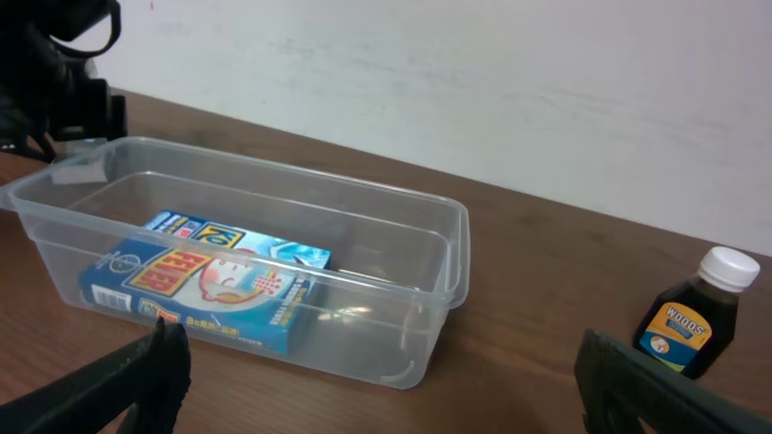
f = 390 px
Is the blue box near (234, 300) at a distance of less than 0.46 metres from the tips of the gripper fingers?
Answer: Yes
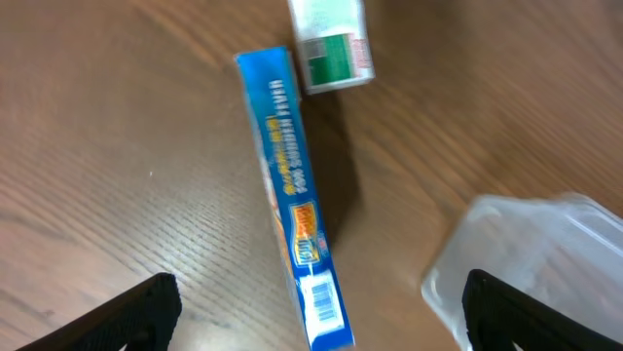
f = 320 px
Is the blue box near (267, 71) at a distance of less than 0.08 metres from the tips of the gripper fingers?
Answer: No
